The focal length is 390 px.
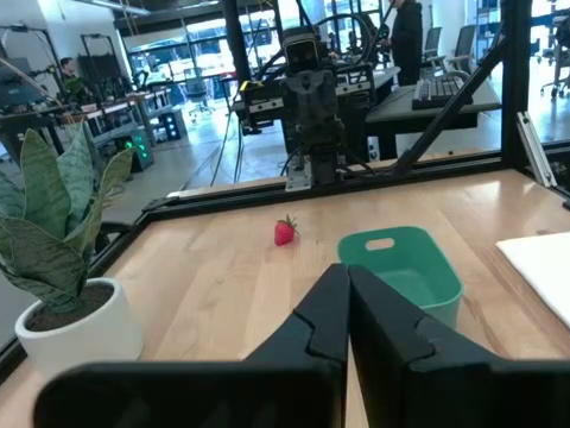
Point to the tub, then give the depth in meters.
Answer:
(400, 268), 0.443 meters

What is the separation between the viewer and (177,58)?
4901 millimetres

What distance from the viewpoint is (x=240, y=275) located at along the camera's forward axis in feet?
1.744

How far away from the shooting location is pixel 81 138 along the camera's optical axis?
0.417 m

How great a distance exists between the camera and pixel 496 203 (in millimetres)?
581

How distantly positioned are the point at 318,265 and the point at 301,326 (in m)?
0.450

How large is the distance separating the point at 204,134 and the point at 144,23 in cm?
150.1

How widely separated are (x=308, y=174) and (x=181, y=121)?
485.7 cm

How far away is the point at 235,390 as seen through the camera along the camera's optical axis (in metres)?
0.036

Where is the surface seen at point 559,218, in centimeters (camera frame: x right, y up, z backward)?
(38.5, -0.6, -50.6)

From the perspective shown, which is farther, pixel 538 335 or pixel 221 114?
pixel 221 114

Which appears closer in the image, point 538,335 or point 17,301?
point 538,335

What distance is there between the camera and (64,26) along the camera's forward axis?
177.20 inches

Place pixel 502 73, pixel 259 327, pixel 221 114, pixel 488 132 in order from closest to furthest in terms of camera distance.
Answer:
pixel 259 327, pixel 502 73, pixel 488 132, pixel 221 114

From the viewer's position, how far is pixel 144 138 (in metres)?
4.996

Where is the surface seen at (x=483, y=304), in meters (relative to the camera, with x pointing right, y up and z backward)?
(0.204, -0.093, -0.376)

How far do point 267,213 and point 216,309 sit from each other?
0.938 feet

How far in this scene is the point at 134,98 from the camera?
4.857 meters
